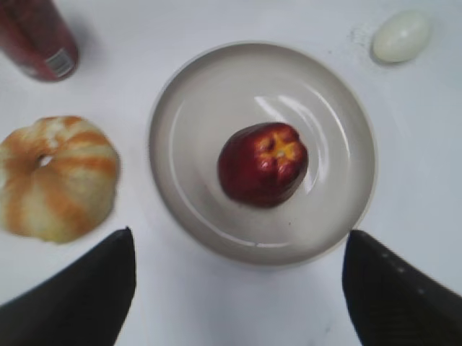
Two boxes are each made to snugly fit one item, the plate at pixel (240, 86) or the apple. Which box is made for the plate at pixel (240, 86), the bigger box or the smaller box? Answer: The bigger box
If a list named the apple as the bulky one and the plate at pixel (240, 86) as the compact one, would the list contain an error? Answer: Yes
